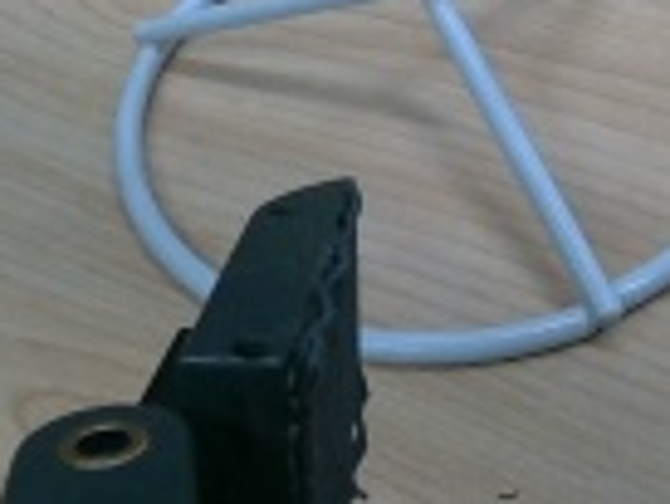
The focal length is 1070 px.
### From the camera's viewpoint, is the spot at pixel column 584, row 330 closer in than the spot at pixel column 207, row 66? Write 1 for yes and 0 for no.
1

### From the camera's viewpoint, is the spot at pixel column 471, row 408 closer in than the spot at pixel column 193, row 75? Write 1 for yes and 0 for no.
1

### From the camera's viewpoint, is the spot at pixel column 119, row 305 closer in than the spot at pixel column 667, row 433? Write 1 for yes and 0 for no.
0

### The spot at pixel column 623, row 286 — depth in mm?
179

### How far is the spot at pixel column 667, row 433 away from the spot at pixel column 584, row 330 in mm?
22

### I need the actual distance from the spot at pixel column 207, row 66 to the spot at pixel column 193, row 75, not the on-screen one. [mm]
4

